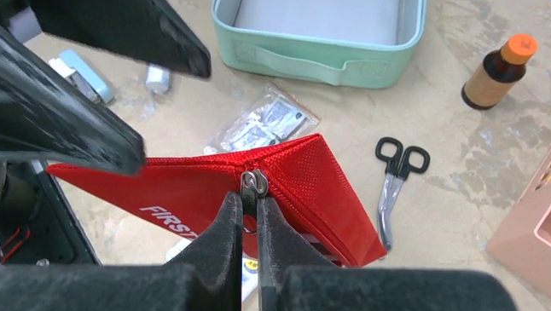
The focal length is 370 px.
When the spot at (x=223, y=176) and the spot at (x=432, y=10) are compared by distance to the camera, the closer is the spot at (x=223, y=176).
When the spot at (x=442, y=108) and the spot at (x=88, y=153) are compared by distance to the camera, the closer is the spot at (x=88, y=153).
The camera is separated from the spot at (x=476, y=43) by 522 mm.
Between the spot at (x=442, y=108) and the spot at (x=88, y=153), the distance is 469 mm.
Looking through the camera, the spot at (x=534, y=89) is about 490 mm away.
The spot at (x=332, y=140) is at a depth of 469 mm.
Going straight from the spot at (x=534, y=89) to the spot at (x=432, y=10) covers 173 mm.
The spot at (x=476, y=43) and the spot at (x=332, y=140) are 250 mm apart.
